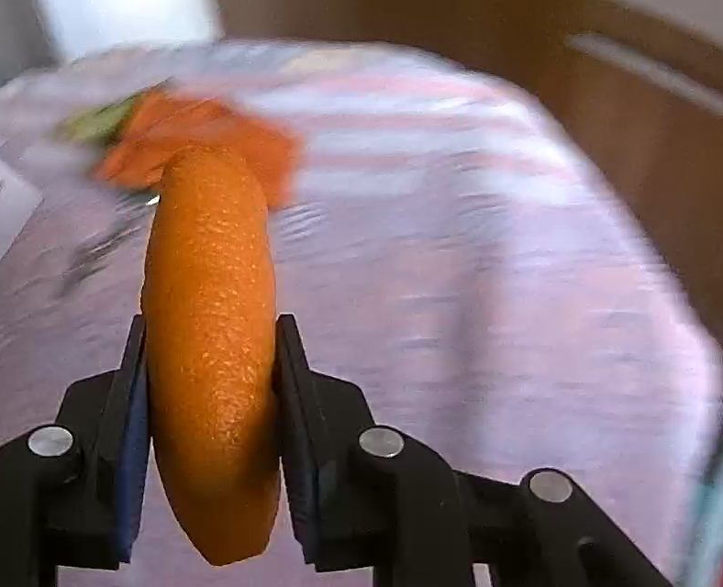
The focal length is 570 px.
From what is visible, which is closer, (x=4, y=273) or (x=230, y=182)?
(x=230, y=182)

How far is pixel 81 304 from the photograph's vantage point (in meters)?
0.266

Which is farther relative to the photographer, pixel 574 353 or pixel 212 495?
pixel 574 353

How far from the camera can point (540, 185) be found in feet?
1.009

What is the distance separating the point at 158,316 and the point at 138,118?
25.6 centimetres

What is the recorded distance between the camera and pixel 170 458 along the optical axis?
0.097 meters

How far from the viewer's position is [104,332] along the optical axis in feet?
0.842

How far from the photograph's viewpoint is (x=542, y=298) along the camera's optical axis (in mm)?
264

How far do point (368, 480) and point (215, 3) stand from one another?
87.6 cm

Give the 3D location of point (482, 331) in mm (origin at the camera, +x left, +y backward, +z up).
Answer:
(-55, -254, -18)

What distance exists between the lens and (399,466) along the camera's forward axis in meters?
0.081

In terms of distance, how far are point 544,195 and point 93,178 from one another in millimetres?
273

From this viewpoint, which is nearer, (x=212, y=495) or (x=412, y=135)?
(x=212, y=495)

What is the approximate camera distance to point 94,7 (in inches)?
25.67

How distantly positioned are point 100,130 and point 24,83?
0.148 m

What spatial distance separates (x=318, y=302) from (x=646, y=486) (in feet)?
0.580

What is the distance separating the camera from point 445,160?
0.323 metres

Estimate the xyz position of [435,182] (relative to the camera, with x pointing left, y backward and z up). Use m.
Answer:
(-0.043, -0.313, 0.061)

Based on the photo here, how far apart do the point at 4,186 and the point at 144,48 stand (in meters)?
0.333

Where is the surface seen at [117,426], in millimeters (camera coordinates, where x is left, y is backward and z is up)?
(37, -82, -22)

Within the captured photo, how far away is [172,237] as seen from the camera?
0.354ft

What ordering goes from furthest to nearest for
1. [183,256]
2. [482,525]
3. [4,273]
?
[4,273]
[183,256]
[482,525]

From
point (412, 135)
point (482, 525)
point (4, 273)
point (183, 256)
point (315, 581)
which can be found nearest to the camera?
point (482, 525)
